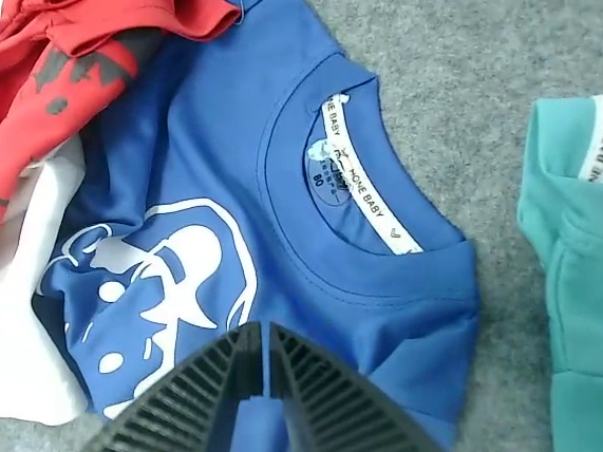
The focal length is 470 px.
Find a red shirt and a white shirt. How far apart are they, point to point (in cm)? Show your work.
Red shirt: pixel (46, 83), depth ~ 22.7 cm
White shirt: pixel (16, 349), depth ~ 22.1 cm
Difference in the image plane ~ 12.5 cm
Depth difference = 22.7 - 22.1 = 0.6 cm
Total distance = sqrt(difference in the image plane**2 + depth difference**2) = sqrt(12.5**2 + 0.6**2) = 12.5 cm
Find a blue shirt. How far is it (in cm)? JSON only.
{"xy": [268, 159], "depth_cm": 24.0}
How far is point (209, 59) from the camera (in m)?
0.262
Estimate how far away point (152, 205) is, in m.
0.252
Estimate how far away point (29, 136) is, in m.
0.216
